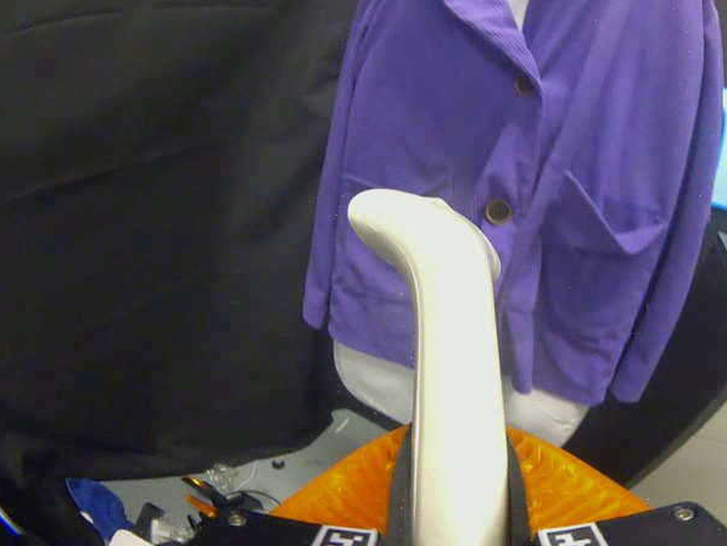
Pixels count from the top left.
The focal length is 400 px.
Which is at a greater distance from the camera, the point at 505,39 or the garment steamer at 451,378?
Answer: It's the point at 505,39.
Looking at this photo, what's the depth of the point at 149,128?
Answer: That's 70 centimetres.
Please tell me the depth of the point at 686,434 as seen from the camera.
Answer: It's about 28 centimetres away.
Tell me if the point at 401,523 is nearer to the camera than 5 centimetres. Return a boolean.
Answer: false
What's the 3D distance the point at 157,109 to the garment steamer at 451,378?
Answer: Best guess: 86 centimetres.
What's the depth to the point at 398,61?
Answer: It's 33 centimetres away.
